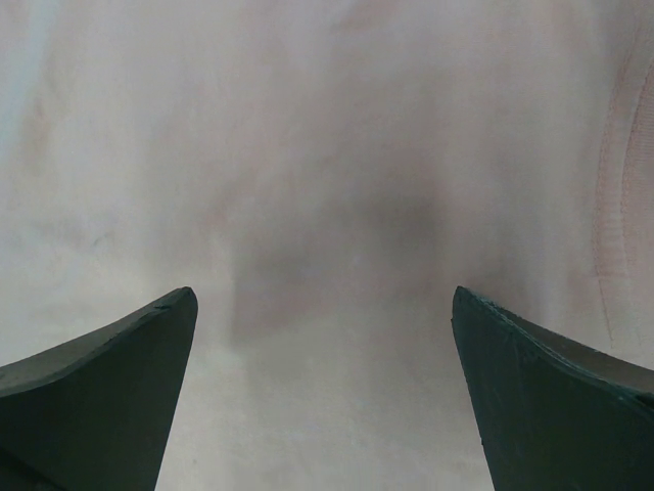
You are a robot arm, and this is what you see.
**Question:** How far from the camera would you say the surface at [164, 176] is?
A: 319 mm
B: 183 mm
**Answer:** B

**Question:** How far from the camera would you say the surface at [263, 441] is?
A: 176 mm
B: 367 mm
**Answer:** A

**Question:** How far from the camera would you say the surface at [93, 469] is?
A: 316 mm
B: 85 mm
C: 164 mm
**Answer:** B

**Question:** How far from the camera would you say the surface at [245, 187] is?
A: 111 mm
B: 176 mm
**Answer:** B

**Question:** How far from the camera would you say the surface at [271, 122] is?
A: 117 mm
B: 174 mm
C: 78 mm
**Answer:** B

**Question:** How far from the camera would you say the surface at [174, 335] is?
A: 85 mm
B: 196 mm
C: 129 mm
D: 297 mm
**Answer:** C

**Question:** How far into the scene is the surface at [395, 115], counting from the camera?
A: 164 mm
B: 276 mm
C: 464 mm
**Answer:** A

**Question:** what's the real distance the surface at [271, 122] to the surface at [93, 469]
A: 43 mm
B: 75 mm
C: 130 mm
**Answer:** C

